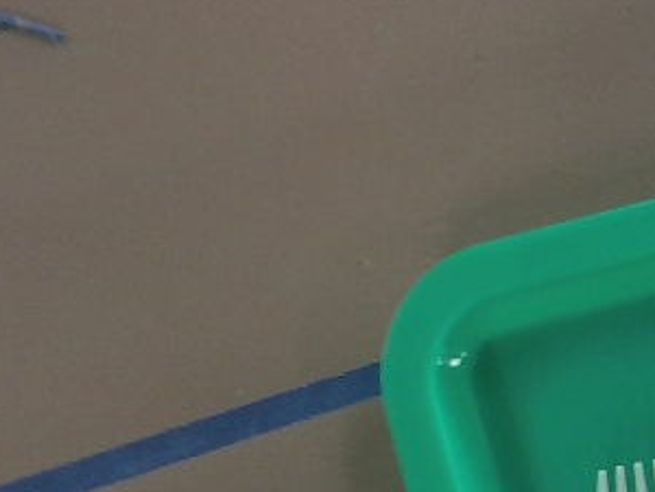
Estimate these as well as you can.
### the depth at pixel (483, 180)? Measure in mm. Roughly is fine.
300 mm.

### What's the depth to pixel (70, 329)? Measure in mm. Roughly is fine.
307 mm.

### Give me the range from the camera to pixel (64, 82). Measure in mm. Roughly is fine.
315 mm.

